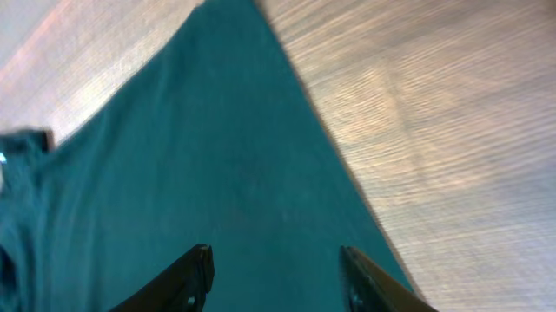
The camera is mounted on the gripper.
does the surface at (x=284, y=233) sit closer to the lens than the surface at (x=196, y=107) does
Yes
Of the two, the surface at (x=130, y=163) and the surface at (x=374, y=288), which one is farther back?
surface at (x=130, y=163)
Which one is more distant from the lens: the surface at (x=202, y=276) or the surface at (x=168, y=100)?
surface at (x=168, y=100)
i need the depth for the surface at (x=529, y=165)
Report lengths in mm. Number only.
163
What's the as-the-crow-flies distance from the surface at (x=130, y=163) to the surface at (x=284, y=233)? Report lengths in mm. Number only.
198
